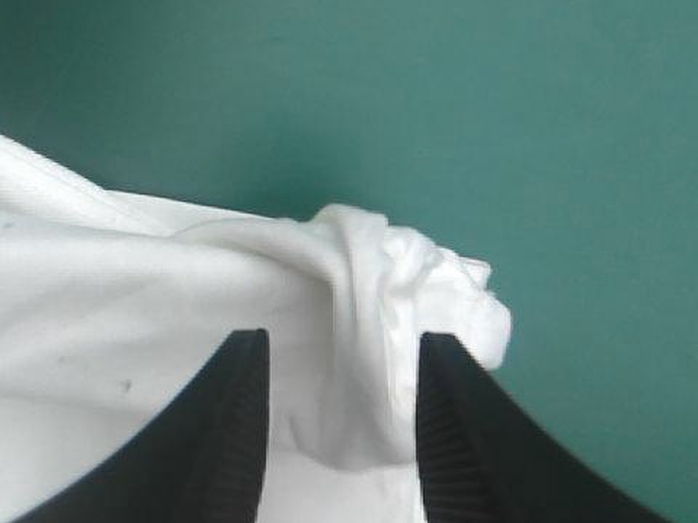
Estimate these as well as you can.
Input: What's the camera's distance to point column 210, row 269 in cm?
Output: around 17.0 cm
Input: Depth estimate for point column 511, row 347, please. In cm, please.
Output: around 22.4 cm
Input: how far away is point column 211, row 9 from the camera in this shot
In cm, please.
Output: around 19.9 cm
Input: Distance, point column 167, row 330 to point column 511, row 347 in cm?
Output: around 10.6 cm
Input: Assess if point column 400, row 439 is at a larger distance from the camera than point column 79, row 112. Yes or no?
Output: no
